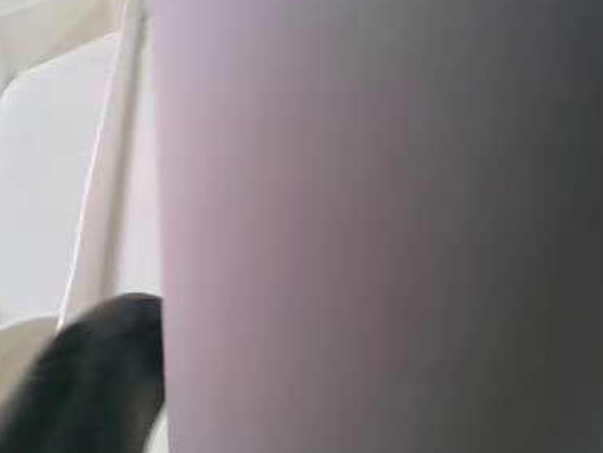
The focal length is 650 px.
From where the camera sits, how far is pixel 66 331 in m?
0.08

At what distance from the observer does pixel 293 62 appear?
0.05m

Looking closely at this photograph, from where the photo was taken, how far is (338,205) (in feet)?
0.17

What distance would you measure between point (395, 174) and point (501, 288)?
13mm

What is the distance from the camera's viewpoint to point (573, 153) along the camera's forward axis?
4.7cm

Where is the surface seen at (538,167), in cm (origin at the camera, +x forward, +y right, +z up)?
(4.8, 1.7, 0.4)

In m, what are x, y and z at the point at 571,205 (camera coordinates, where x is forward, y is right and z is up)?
(0.049, 0.020, 0.001)

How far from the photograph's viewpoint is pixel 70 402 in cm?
6.4

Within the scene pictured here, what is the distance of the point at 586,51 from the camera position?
0.145 feet

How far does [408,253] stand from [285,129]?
0.01 metres

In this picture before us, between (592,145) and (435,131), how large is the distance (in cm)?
1.1

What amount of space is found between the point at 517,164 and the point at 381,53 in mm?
13

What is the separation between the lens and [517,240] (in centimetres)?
5.0

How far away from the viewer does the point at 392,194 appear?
4.9cm

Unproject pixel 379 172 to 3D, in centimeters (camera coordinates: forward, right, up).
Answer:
(4.9, 0.6, 0.4)

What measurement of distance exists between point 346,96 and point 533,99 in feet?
0.04

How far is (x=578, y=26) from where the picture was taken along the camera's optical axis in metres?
0.04

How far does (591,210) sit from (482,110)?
0.45 inches
